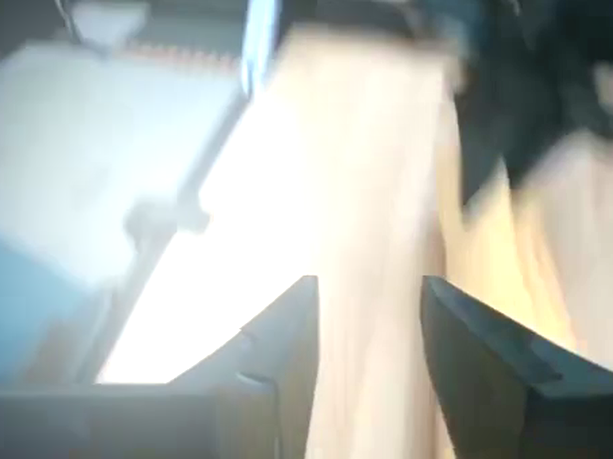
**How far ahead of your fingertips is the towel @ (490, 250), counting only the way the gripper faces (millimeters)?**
approx. 122 mm

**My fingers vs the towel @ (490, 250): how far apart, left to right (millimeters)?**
right 77 mm

